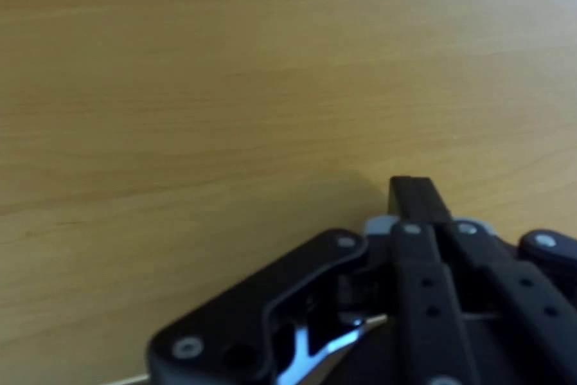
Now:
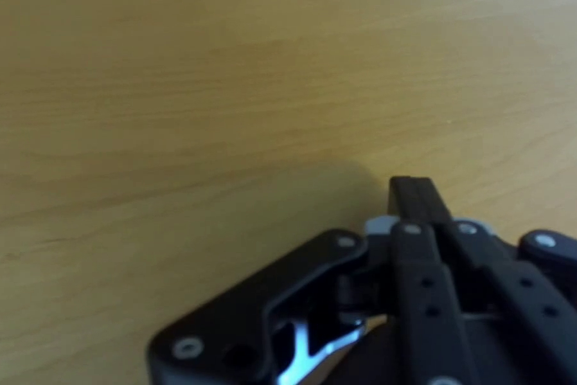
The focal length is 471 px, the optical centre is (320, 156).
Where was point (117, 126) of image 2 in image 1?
[143, 150]
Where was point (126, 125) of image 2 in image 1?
[151, 149]
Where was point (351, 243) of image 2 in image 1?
on the gripper
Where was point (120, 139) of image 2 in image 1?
[144, 161]
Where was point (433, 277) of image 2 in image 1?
on the gripper
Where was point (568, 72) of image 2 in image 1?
[559, 114]
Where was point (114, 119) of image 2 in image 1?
[140, 144]
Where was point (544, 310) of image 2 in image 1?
on the gripper
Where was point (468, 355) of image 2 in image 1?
on the gripper
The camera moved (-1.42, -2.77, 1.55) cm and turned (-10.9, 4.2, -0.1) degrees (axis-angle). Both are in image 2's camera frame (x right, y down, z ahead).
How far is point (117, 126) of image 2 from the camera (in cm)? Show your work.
Same point in image 1: (143, 150)
Lens distortion: small
Without the rotation = (143, 150) rotated by (10.9, -4.2, 0.1) degrees = (98, 57)
Disparity in y = 57 − 126 = -69 px
Pixels from centre = 57 − 156 = -99 px
Depth = (focal length × move down − pixels from centre × move ahead) ÷ disparity = (471 × (-2.77) − (-99) × 1.55) ÷ (-69) = (-1304.67 − (-153.45)) ÷ (-69) = -1151.22 ÷ (-69) = 16.7 cm
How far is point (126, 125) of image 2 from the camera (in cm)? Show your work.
Same point in image 1: (151, 149)
Lens distortion: small
Without the rotation = (151, 149) rotated by (10.9, -4.2, 0.1) degrees = (107, 56)
Disparity in y = 56 − 125 = -69 px
Pixels from centre = 56 − 156 = -100 px
Depth = (focal length × move down − pixels from centre × move ahead) ÷ disparity = (471 × (-2.77) − (-100) × 1.55) ÷ (-69) = (-1304.67 − (-155)) ÷ (-69) = -1149.67 ÷ (-69) = 16.7 cm
